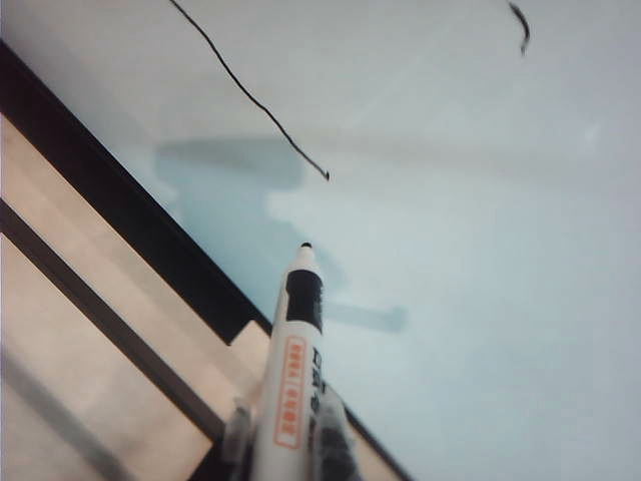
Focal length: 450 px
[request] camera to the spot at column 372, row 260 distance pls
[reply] 24 cm
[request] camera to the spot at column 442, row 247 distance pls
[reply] 21 cm
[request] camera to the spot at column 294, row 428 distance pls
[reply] 9 cm
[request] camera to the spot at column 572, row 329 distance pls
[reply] 20 cm
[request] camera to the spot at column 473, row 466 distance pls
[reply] 30 cm
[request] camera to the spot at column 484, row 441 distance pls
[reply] 28 cm
